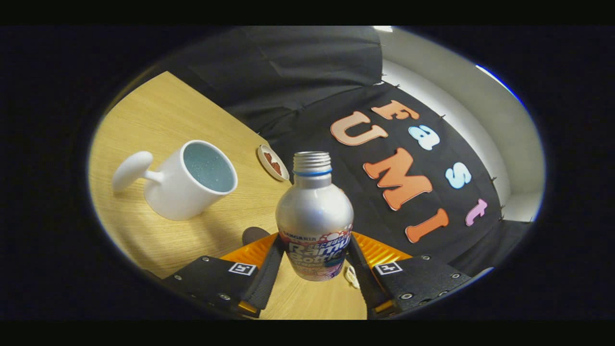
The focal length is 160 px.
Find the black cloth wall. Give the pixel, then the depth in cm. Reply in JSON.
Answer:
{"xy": [312, 62], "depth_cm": 64.3}

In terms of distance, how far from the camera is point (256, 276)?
69 mm

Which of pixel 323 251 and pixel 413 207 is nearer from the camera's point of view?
pixel 323 251

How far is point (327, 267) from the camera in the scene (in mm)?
123

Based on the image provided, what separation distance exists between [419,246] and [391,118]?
0.90 m

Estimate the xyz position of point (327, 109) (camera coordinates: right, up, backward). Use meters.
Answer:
(0.098, 0.522, -0.926)

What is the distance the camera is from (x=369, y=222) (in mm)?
763

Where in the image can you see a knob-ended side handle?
(134, 170)

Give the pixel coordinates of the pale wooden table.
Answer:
(158,115)

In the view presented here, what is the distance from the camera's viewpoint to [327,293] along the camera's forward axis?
315 millimetres

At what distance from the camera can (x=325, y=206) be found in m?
0.11

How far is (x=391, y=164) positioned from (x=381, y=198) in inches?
8.80

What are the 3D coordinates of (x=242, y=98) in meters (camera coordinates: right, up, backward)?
(-0.371, 0.495, -0.678)

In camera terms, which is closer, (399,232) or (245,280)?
(245,280)

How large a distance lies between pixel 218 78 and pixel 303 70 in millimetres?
462

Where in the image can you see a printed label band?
[316, 252]

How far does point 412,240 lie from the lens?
66.9 cm

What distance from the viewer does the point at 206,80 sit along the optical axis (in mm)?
451

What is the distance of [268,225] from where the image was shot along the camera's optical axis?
0.34 meters

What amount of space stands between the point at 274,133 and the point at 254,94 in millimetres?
337

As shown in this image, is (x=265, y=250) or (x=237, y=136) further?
(x=237, y=136)
